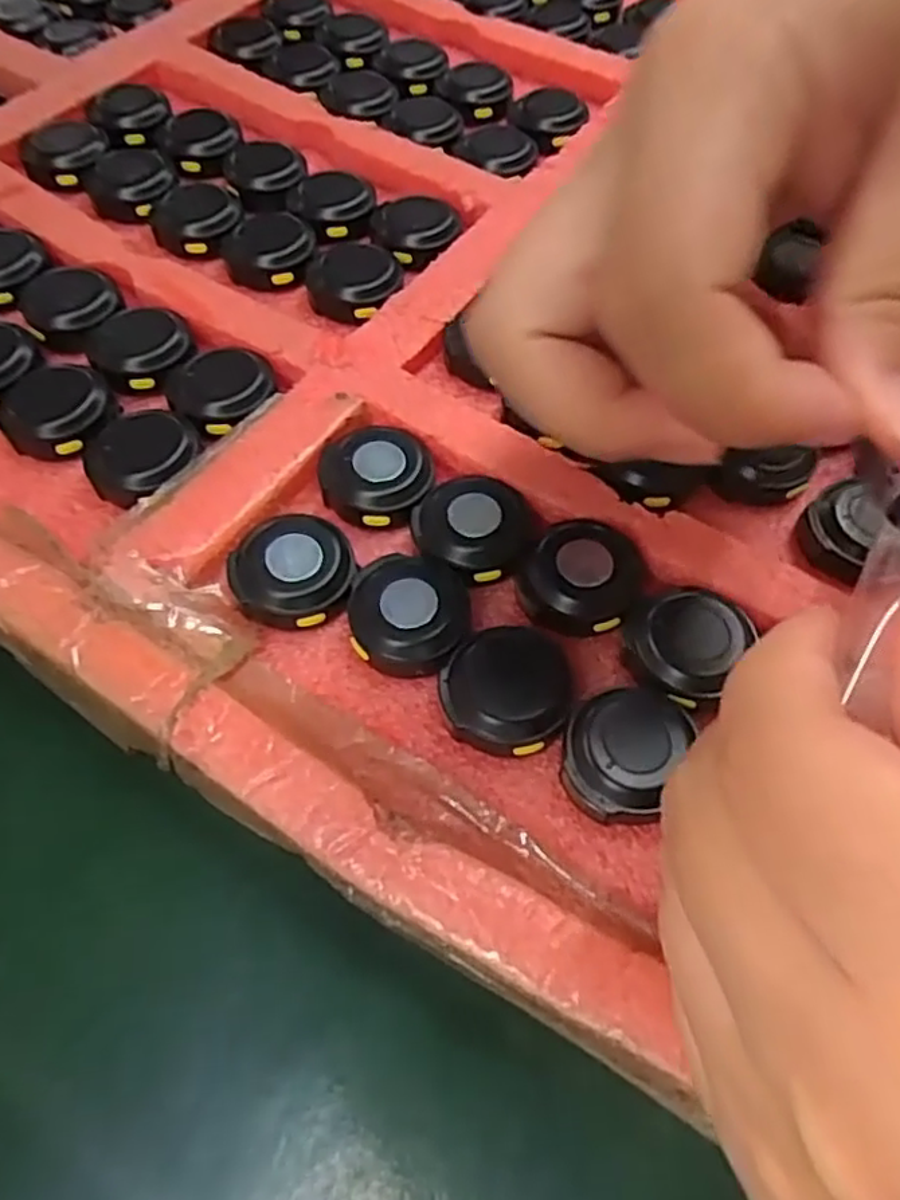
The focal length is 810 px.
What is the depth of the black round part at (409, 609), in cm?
19.9
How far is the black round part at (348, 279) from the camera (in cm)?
26.5
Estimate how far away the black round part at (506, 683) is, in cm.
19.1
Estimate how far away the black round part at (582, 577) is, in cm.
20.6
